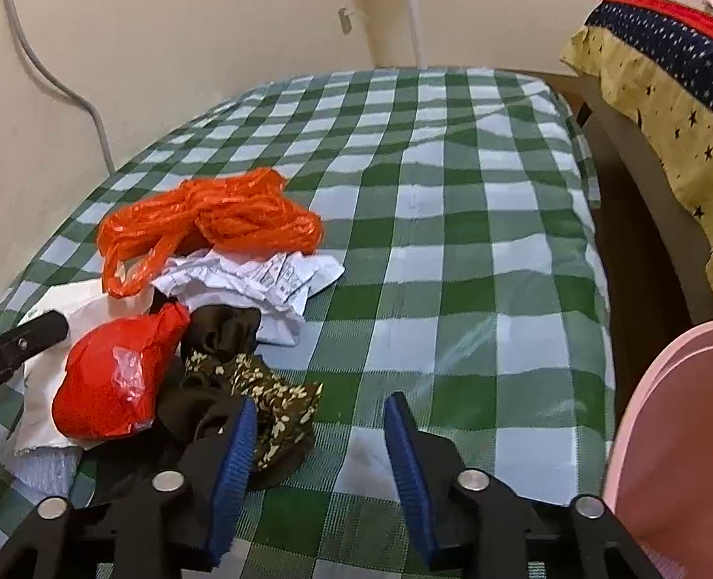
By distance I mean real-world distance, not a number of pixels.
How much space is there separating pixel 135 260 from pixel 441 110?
12.36 inches

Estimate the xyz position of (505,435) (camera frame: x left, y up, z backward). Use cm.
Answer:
(-5.7, -5.3, -13.5)

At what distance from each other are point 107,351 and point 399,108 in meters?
0.36

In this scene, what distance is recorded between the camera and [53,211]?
0.32m

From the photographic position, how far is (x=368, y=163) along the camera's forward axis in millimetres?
300

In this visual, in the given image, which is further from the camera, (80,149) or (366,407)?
(80,149)

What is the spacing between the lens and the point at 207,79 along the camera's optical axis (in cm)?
53.3

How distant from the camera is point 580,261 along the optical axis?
0.19 m

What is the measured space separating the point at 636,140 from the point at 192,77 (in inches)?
29.30

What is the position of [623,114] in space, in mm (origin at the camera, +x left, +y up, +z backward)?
(-502, 328, -571)

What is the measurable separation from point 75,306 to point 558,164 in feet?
1.10

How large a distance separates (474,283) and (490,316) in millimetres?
23

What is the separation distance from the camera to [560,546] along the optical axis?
0.201 feet

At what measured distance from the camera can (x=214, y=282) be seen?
0.19m

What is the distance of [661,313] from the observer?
1.797 feet

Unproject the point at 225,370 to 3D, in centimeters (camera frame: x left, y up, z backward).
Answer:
(5.4, -3.3, -15.7)

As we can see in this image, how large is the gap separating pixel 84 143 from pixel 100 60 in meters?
0.11

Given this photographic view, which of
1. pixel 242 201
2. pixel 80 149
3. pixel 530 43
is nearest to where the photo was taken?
pixel 242 201

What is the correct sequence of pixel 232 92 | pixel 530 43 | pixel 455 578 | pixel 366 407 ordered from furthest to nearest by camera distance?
pixel 530 43 > pixel 232 92 > pixel 366 407 > pixel 455 578

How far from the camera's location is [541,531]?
64 millimetres

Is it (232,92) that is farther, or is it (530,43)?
(530,43)

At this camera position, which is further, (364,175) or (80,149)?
(80,149)

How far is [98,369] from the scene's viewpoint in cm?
12.4
